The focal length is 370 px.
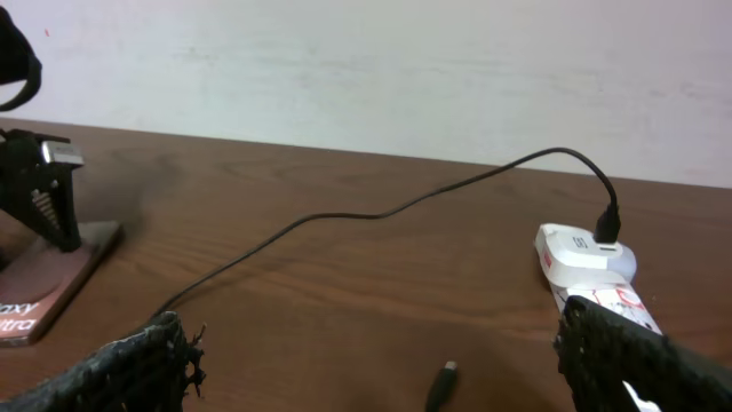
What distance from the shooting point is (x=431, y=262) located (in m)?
0.38

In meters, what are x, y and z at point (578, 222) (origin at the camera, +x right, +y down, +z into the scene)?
(0.266, 0.023, 0.455)

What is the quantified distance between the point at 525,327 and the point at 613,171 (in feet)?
1.26

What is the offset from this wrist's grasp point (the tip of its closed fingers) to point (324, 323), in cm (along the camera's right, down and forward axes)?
(-3.2, 6.5, 21.7)

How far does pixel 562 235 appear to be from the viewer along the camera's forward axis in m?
0.33

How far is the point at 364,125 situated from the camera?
1.977 ft

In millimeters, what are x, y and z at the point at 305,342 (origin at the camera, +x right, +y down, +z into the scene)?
(-45, 110, 294)

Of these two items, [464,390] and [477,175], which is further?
[477,175]

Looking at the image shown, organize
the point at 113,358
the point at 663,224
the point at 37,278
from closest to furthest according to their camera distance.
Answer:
1. the point at 113,358
2. the point at 37,278
3. the point at 663,224

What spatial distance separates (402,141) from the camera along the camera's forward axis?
604 mm

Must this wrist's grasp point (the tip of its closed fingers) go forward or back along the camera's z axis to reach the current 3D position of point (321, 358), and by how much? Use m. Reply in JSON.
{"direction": "forward", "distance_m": 0.187}

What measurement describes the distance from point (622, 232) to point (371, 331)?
338 mm

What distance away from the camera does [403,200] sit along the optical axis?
492mm

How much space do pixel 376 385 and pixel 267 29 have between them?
0.51 m

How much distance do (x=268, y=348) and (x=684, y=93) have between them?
603 millimetres

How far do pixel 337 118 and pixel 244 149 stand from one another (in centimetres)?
17.1

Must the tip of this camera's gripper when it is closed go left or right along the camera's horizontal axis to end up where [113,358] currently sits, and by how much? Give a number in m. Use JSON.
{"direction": "left", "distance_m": 0.048}

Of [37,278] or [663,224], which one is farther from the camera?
[663,224]

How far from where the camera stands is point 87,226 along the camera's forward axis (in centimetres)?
41.5

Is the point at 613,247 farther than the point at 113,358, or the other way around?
the point at 613,247

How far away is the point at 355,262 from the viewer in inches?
15.00

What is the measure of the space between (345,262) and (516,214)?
0.767ft

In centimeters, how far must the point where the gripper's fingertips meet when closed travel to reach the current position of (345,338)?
21.7

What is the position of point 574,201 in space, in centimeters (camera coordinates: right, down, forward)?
(28.6, -0.3, 49.8)

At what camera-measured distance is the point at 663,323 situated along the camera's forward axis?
31.7cm

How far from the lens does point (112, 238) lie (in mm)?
401

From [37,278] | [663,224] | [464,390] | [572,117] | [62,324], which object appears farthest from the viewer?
[572,117]
